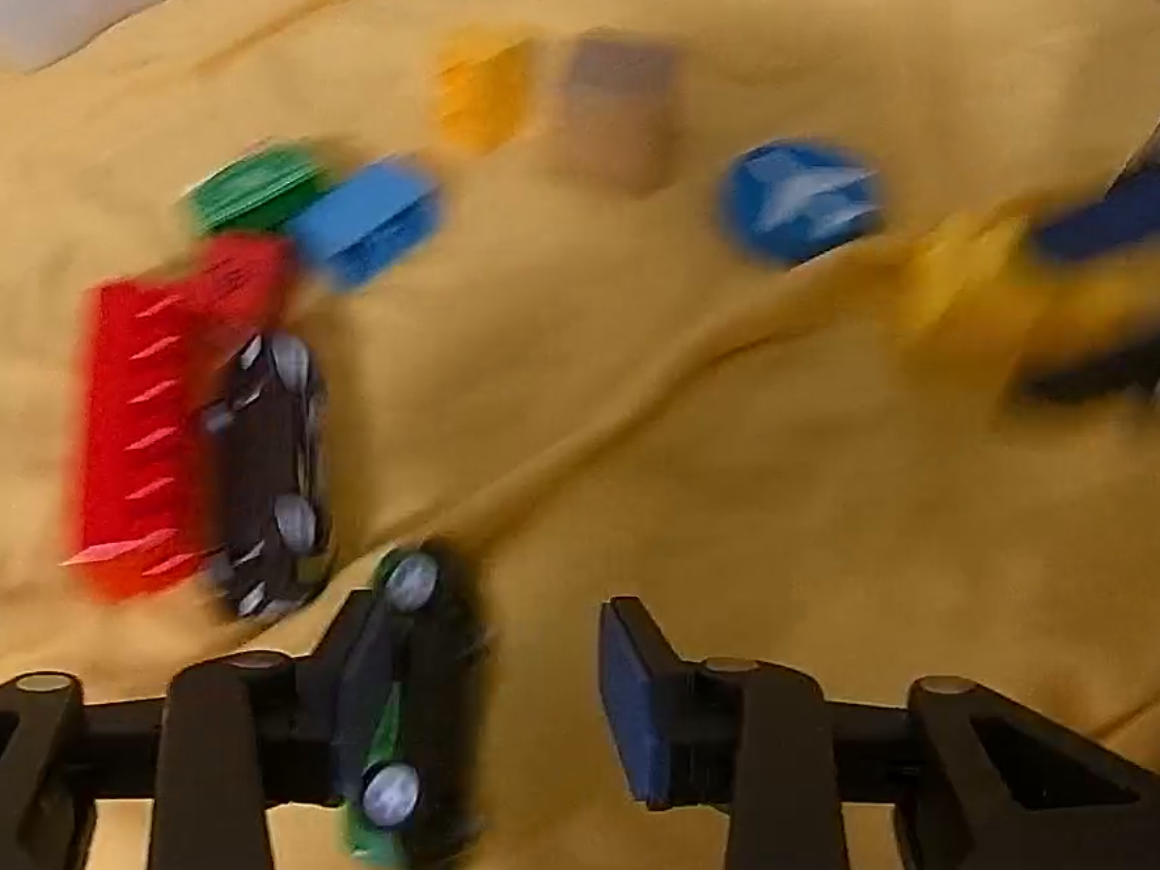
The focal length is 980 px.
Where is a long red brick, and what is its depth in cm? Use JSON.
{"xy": [139, 427], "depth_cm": 19.6}
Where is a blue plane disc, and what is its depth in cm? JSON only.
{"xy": [800, 204], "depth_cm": 22.8}
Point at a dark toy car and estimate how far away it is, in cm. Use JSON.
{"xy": [270, 479], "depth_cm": 19.8}
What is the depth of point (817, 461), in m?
0.199
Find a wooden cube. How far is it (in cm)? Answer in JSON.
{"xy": [617, 113], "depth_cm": 23.2}
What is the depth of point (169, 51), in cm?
29.7
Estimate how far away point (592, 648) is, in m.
0.184
